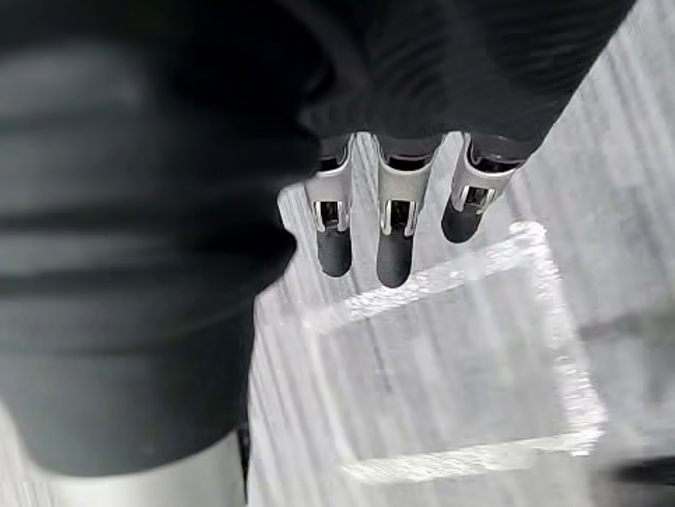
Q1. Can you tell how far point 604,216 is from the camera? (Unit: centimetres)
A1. Depth: 51.4 cm.

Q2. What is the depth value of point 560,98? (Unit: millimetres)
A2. 88 mm.

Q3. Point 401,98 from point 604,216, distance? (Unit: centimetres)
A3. Close to 53.7 cm.

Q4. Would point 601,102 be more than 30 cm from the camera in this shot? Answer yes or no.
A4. Yes.

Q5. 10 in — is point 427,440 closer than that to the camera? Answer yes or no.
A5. No.

